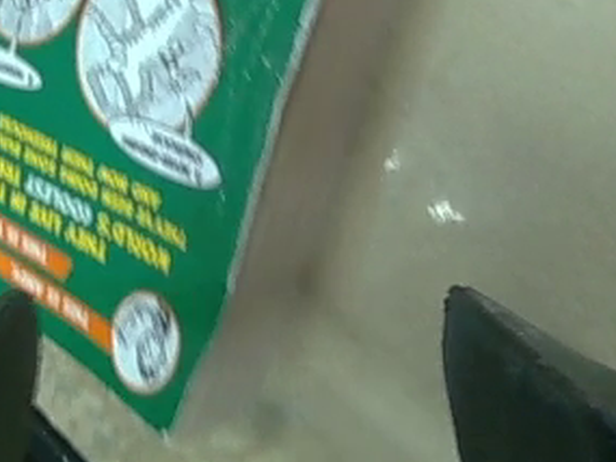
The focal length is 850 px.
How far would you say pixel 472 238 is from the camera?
0.196 m

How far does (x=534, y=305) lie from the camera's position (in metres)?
0.191

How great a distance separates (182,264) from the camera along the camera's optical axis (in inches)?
7.73

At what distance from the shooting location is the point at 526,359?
0.109 metres

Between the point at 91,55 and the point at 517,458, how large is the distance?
0.144 meters

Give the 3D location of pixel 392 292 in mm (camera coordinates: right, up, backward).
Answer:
(20, -15, -206)

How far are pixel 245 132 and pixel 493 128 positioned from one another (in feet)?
0.181

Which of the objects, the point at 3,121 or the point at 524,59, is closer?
the point at 524,59

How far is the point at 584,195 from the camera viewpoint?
0.184m

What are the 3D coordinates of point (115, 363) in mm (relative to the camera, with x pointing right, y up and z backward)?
(-47, -33, -207)

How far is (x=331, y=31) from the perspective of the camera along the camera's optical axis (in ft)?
0.624

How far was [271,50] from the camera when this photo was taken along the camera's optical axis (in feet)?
0.600

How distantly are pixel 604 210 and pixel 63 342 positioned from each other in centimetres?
13.3

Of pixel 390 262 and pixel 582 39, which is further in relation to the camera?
pixel 390 262

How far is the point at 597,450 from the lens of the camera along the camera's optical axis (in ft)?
0.282

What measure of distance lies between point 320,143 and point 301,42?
3.5 centimetres

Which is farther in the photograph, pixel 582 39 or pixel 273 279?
pixel 273 279

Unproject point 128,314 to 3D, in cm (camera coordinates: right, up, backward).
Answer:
(-4.4, -2.0, -20.5)

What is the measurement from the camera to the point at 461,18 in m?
0.192

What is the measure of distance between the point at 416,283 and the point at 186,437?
0.081 m

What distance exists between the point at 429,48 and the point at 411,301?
0.059 m
